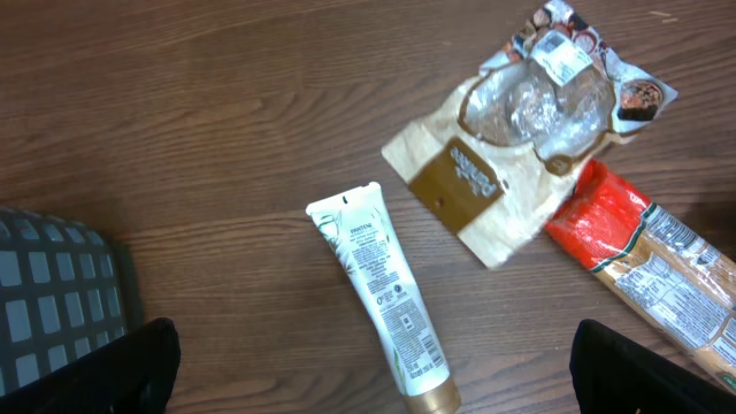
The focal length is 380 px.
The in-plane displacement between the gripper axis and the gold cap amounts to 6.2 cm right and 20.5 cm down.
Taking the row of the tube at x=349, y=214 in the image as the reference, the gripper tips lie below it.
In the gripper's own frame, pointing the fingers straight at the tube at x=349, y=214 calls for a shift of 2.0 cm left and 8.6 cm down.
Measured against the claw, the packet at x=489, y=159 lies right.
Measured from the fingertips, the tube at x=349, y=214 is 25.5 cm away.
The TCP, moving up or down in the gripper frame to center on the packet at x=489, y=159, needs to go 4.0 cm down.
